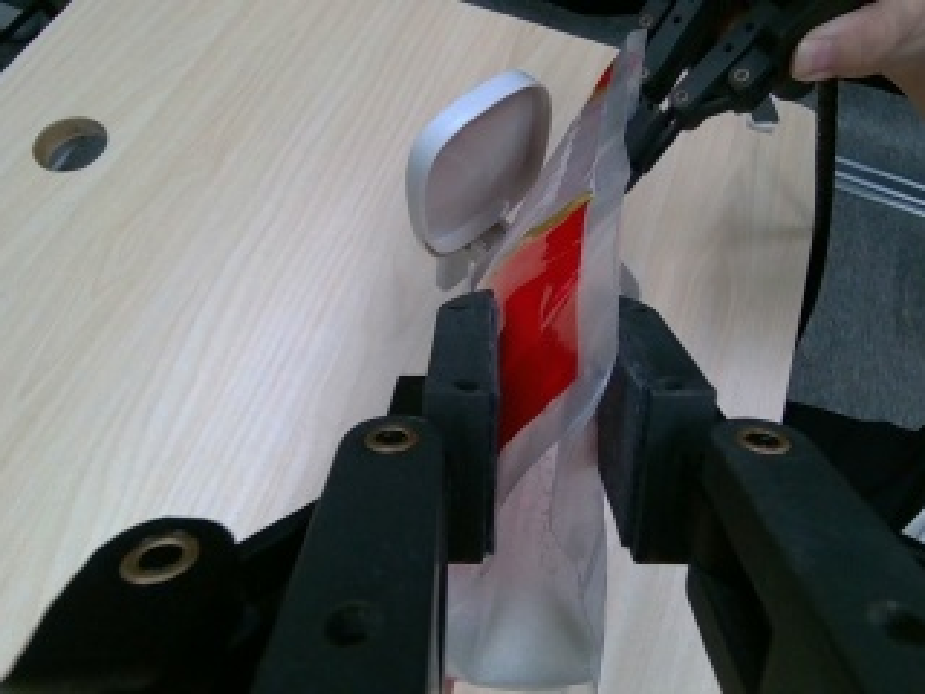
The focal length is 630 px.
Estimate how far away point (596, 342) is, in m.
0.09
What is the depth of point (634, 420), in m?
0.09
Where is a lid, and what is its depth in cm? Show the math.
Position in the image: (478, 148)
Endpoints: (415, 223), (545, 92)
Span in pixels = sqrt((545 - 415)**2 + (223 - 92)**2) = 185 px
Actual span ~ 7.7 cm
Depth = focal length * actual span / span in pixels = 630 * 7.7 / 185 = 26.2 cm
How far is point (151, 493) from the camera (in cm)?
34.3
